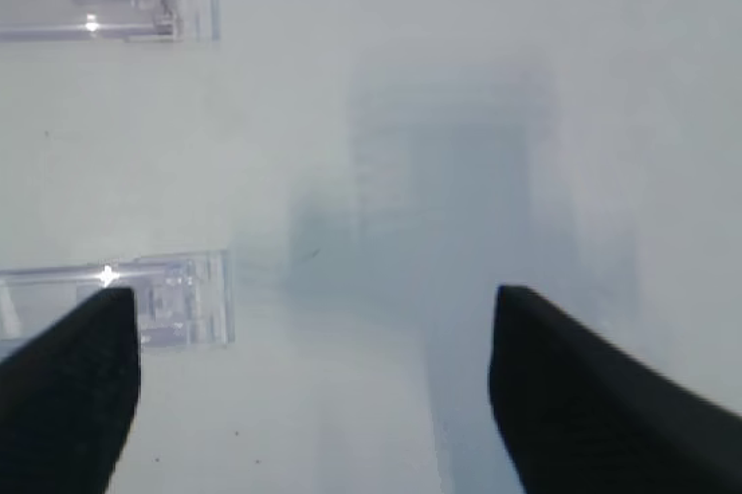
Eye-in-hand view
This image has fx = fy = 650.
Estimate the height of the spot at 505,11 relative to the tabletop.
~0.000 metres
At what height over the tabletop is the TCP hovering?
~0.150 metres
